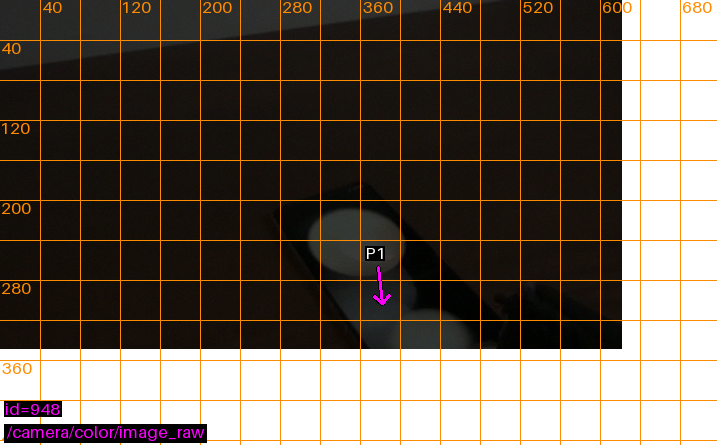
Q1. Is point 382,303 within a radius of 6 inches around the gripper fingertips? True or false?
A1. False.

